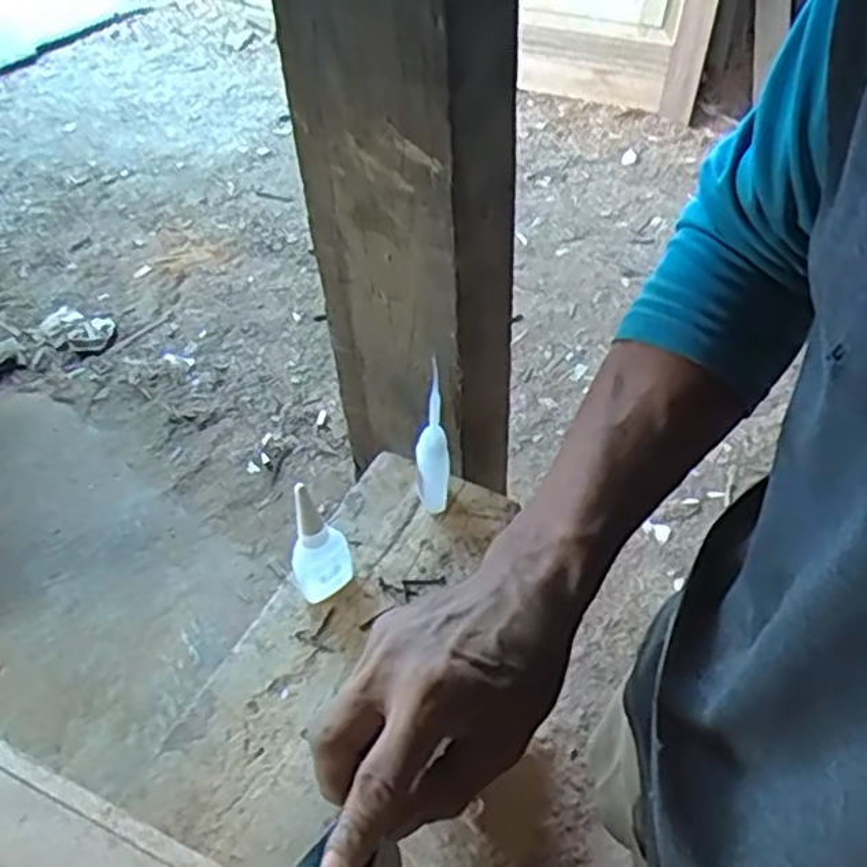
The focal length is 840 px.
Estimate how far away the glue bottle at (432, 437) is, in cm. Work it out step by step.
Endpoints: (432, 360), (432, 515)
Real size ≈ 9.3 cm
Size in the image = 515 - 360 = 155 px
Depth = focal length * real size / size in the image = 840 * 9.3 / 155 = 50.4 cm
